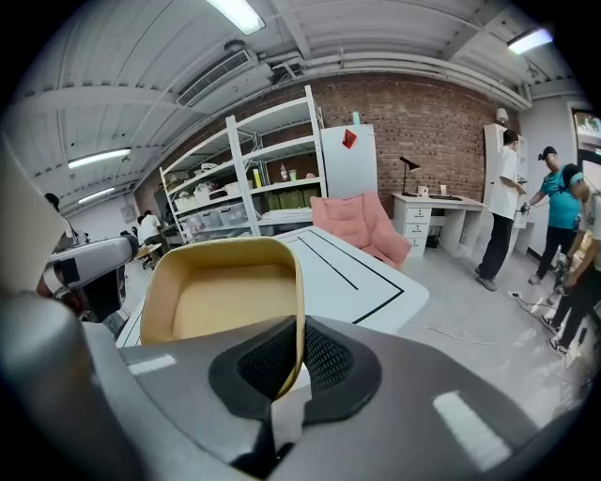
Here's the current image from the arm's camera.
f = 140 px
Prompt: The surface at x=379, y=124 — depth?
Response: Around 5 ft

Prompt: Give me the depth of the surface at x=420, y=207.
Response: Around 4 ft

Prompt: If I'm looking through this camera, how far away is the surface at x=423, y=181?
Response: Around 5 ft

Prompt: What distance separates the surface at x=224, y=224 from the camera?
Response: Around 7 ft

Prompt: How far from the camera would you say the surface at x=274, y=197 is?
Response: Around 6 ft

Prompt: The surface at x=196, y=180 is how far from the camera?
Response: Around 6 ft

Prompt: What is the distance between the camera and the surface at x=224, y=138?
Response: Around 5 ft

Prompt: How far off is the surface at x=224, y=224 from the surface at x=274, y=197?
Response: Around 3 ft

